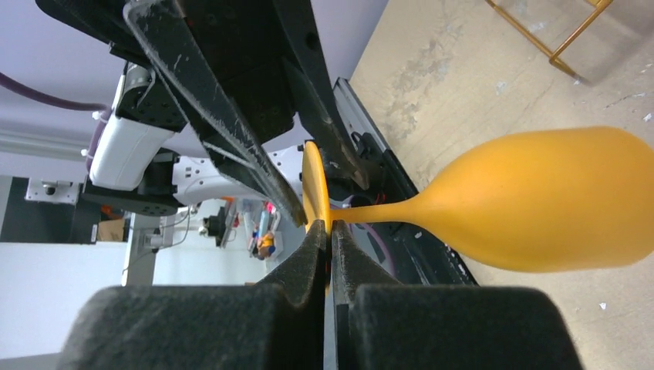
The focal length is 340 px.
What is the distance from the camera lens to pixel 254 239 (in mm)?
1268

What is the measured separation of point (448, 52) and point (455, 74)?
0.039 m

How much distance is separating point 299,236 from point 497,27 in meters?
0.606

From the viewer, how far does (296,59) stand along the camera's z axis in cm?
17.2

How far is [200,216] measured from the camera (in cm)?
169.8

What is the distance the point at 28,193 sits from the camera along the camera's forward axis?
0.952 m

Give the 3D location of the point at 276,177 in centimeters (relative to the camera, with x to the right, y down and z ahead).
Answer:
(-2.8, -0.6, 16.5)

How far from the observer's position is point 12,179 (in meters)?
0.942

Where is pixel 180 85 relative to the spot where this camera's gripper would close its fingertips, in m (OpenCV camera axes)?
(-0.069, -0.064, 0.005)

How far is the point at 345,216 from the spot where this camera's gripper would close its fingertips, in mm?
9

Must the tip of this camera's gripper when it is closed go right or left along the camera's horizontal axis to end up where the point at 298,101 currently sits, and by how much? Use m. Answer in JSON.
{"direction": "left", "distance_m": 0.019}

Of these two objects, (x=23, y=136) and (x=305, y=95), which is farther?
(x=23, y=136)

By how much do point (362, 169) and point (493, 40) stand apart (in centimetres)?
35.0

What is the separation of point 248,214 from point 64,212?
0.587 m

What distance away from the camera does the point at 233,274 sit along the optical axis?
8.311 ft

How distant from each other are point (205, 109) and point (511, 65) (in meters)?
0.373

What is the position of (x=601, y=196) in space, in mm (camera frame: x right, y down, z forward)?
(120, 3, 148)

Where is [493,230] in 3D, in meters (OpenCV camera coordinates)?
(0.076, 0.019, 0.158)

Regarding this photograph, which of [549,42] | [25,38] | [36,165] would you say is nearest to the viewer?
[549,42]

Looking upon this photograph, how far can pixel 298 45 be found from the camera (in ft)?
0.558

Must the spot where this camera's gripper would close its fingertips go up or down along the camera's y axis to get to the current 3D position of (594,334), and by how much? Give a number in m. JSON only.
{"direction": "down", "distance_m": 0.113}

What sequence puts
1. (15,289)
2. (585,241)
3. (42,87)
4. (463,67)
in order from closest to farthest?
1. (585,241)
2. (463,67)
3. (42,87)
4. (15,289)

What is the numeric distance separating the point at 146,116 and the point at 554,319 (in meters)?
0.332

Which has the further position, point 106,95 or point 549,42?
point 106,95

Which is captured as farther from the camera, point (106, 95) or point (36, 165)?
point (36, 165)

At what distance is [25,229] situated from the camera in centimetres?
95.2

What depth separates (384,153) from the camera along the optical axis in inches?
22.74
